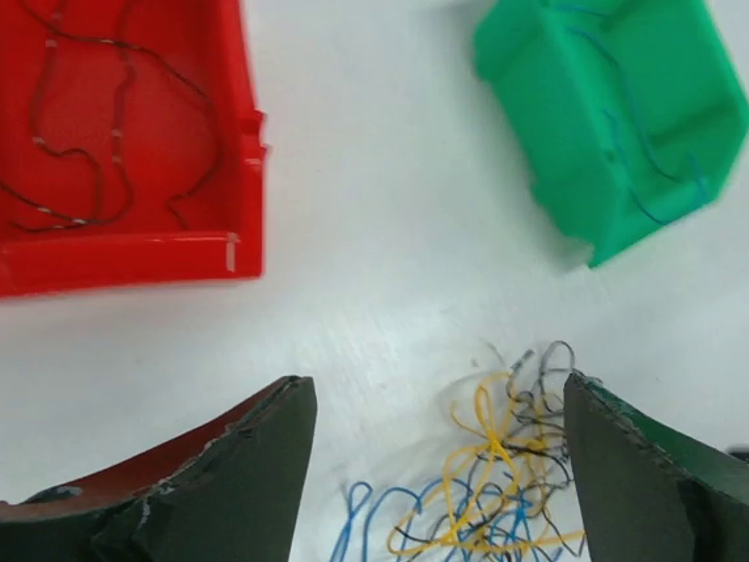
gripper left or right of the red plastic two-compartment bin located at (x=164, y=195)?
[A] left [B] right
B
Choose right or left: where is the green plastic bin located at (x=608, y=71) relative to the red plastic two-compartment bin located at (x=164, y=195) in the photo?
[A] right [B] left
A
If someone slid the green plastic bin located at (x=608, y=71) over to the red plastic two-compartment bin located at (x=164, y=195), would it travel up or down in the frame?
[A] down [B] up
A
Would going 0.15 m forward leave the gripper's fingertips short of the green plastic bin located at (x=608, y=71)?
[A] Yes [B] No
A
